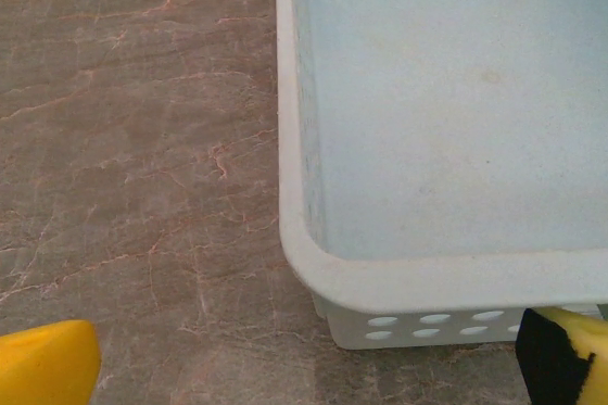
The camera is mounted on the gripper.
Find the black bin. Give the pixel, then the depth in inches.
Black bin not visible
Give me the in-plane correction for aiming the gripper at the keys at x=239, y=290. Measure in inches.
Not visible
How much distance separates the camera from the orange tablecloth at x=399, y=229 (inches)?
Not visible
